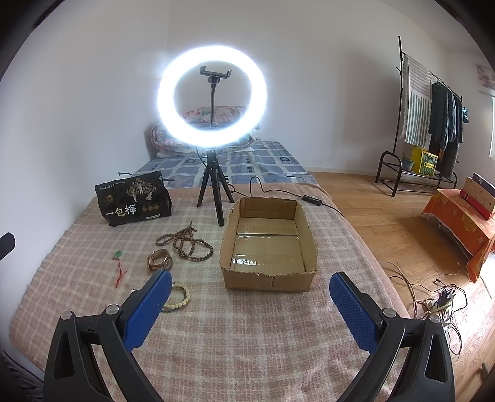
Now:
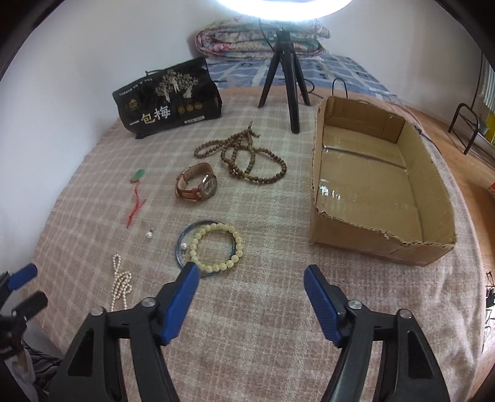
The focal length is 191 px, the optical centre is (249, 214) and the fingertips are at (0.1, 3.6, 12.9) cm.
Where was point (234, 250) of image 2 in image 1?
[185, 296]
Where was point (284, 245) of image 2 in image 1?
[213, 292]
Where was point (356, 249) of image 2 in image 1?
[253, 288]
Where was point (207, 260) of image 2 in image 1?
[170, 303]
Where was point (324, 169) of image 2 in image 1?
[236, 248]
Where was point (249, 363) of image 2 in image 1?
[201, 354]
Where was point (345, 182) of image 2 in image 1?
[249, 253]
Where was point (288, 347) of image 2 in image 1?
[221, 343]
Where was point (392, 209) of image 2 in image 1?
[280, 264]
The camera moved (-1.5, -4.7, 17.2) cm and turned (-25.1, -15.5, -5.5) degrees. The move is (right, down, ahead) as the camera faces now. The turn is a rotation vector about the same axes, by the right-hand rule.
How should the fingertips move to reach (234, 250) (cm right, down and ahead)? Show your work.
Match in image 1: (185, 296)
Lens distortion: too large to triangulate
Estimated depth ≈ 20.5 cm
Right of the camera = (x − centre x) × depth / focal length = (234 − 249) × 20.5 / 191 = -1.6 cm
Down from the camera = (y − centre y) × depth / focal length = (250 − 214) × 20.5 / 191 = 3.9 cm
From the fingertips = (right, down, depth) − fingertips = (-1.6, 3.9, 20.5) − (0.1, 3.6, 12.9) = (-1.7, 0.3, 7.6) cm
Is that point where the fingertips would close? no
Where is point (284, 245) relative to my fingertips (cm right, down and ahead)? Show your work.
Match in image 1: (213, 292)
Lens distortion: too large to triangulate
Estimated depth ≈ 20.0 cm
Right of the camera = (x − centre x) × depth / focal length = (284 − 249) × 20.0 / 191 = 3.7 cm
Down from the camera = (y − centre y) × depth / focal length = (245 − 214) × 20.0 / 191 = 3.2 cm
From the fingertips = (right, down, depth) − fingertips = (3.7, 3.2, 20.0) − (0.1, 3.6, 12.9) = (3.6, -0.4, 7.1) cm
Is that point where the fingertips would close? no
